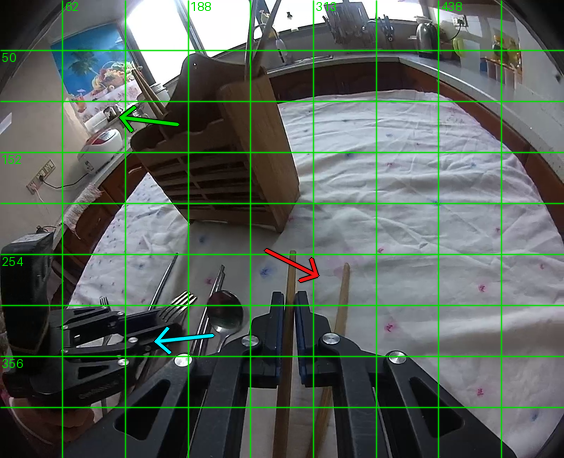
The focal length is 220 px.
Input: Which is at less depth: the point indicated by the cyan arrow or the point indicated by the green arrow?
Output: the point indicated by the cyan arrow
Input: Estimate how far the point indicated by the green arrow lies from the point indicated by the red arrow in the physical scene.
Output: 183.3 cm
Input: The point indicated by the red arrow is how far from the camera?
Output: 16.8 cm
